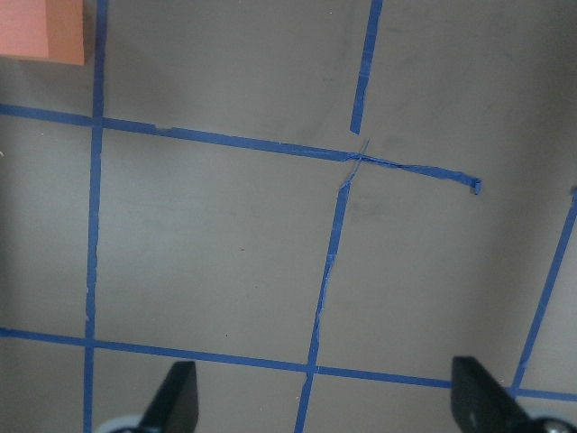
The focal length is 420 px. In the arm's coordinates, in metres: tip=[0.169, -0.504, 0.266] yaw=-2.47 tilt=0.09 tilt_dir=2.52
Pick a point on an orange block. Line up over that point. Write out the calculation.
Orange block: pixel (39, 29)
Where the gripper would land: (297, 224)
Error right in the picture ≈ -0.199 m
Error up in the picture ≈ 0.174 m
Picture right, in the arm's axes = (cos(yaw), sin(yaw)) = (cos(-2.47), sin(-2.47)) = (-0.783, -0.622)
Picture up, in the arm's axes = (-sin(yaw), cos(yaw)) = (0.622, -0.783)
Move = error right × picture right + error up × picture up = -0.199 × (-0.783, -0.622) + 0.174 × (0.622, -0.783) = (0.264, -0.012) m
New position = tip + move = (0.169, -0.504) + (0.264, -0.012) = (0.433, -0.516) m
Length of the move = √(0.264² + (-0.012)²) = 0.264 m
Lined up before the move (within 0.02 m)? 0.264 ≥ 0.02, so no
